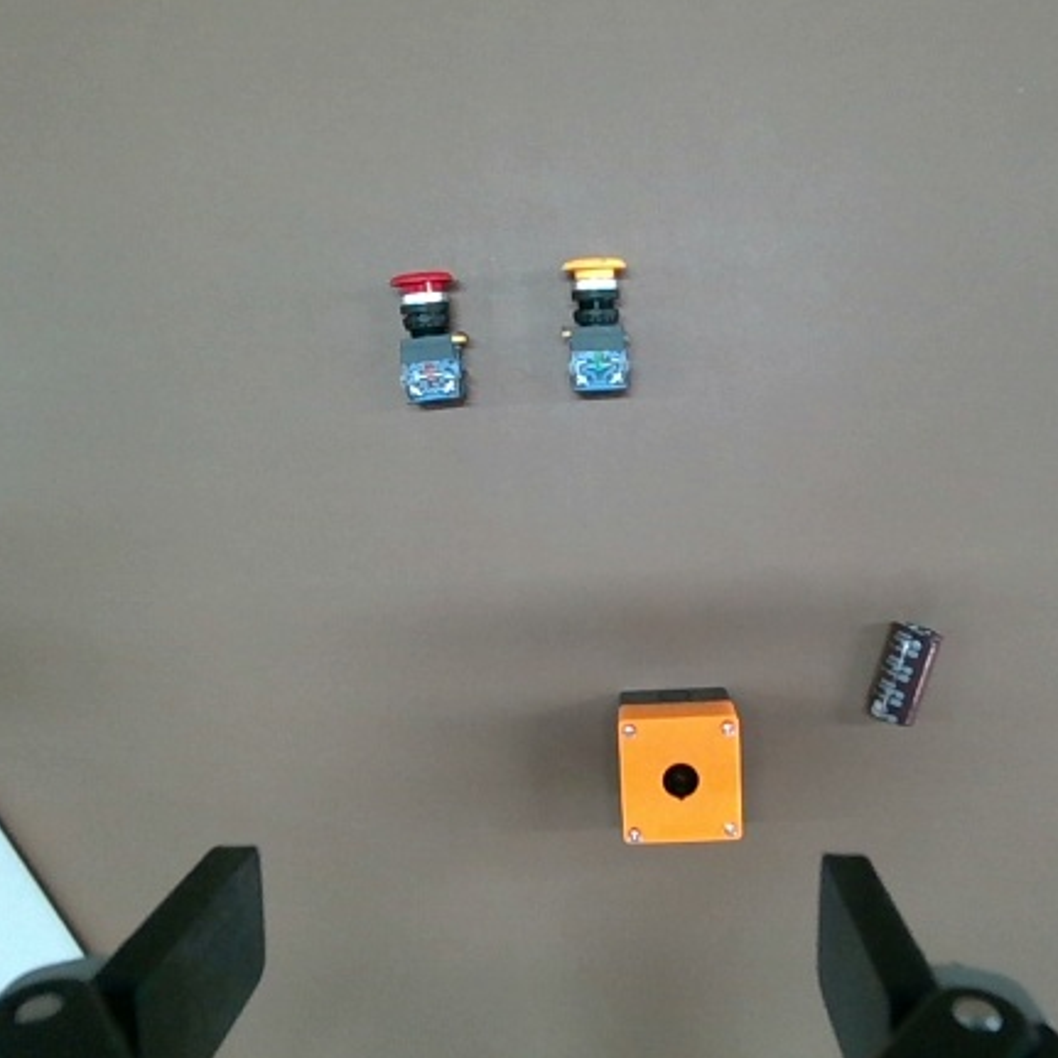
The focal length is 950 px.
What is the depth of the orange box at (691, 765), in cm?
57.0
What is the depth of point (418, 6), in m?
0.576
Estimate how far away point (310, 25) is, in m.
0.578
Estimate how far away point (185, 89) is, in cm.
58.3
